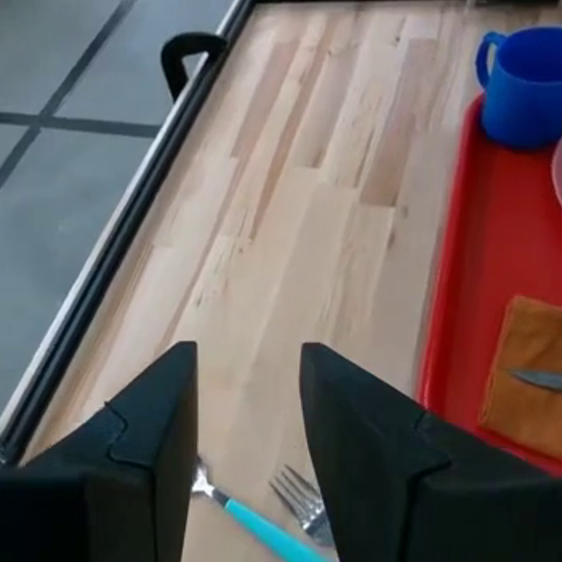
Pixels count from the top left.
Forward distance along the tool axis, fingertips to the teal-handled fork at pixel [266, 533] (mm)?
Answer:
208 mm
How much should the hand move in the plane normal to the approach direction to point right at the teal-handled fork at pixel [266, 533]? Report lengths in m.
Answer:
0.034 m right / 0.262 m down
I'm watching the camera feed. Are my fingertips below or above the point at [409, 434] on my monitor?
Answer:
above
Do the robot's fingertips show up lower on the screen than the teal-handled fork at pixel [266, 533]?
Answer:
no
